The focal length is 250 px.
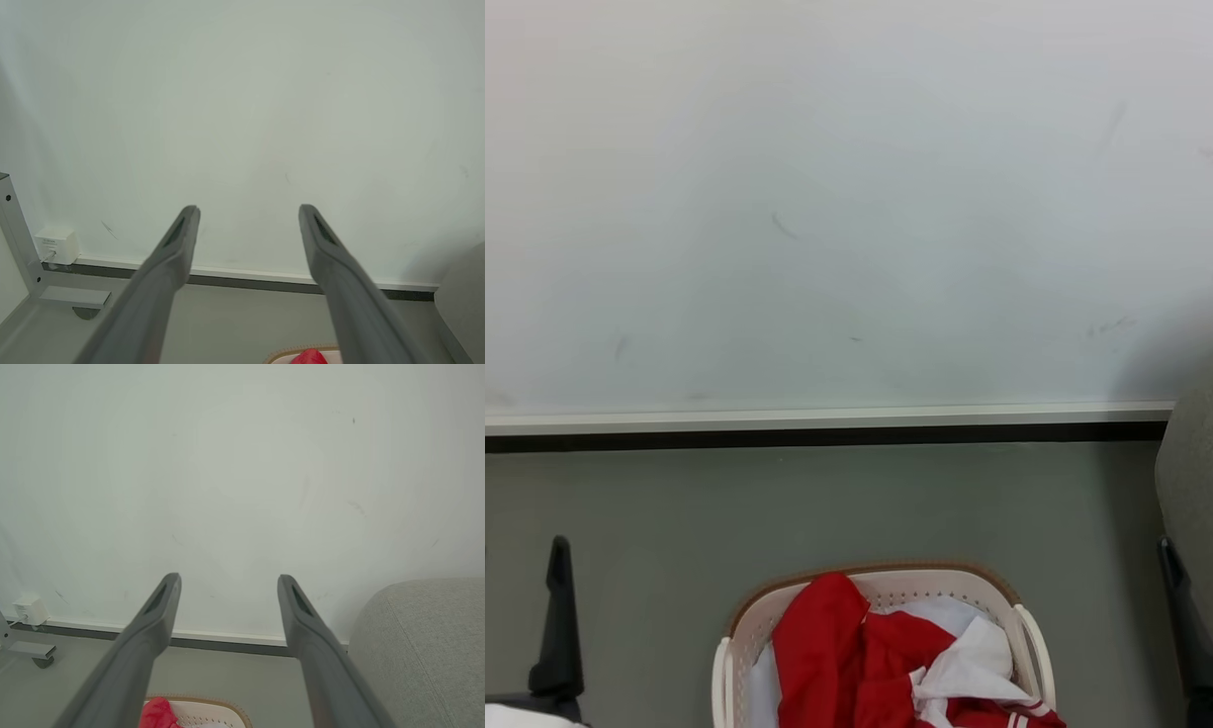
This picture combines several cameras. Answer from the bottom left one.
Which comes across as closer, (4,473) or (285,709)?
(285,709)

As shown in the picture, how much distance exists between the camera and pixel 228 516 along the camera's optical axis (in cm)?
59.1

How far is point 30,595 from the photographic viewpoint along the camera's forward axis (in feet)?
2.713

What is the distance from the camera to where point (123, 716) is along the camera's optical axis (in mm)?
57

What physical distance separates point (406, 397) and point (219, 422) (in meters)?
0.341

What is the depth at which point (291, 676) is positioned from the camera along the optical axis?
2.136ft

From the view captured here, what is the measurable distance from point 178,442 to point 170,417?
4.9cm

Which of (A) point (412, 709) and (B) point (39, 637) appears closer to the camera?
(A) point (412, 709)

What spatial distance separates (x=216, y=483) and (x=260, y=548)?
18.2cm

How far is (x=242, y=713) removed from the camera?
1.362 feet

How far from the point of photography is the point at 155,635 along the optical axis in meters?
0.081

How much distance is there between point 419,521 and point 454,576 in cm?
16.0

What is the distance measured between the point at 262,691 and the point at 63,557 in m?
0.707

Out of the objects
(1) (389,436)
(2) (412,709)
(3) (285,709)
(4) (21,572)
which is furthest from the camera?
(4) (21,572)

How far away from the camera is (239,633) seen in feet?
2.363

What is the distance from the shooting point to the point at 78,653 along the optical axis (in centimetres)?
78.1

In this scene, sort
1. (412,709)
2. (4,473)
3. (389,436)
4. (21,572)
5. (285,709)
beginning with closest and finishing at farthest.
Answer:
(412,709)
(389,436)
(285,709)
(4,473)
(21,572)

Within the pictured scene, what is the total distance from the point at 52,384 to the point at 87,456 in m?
0.166

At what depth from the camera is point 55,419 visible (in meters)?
0.578

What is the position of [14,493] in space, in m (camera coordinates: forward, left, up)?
(0.679, 0.663, 0.155)

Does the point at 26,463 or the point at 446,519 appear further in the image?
the point at 26,463

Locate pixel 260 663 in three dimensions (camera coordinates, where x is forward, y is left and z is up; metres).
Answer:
(0.700, -0.051, -0.346)

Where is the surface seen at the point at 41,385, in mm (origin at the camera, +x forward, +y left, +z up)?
(553, 462, 371)
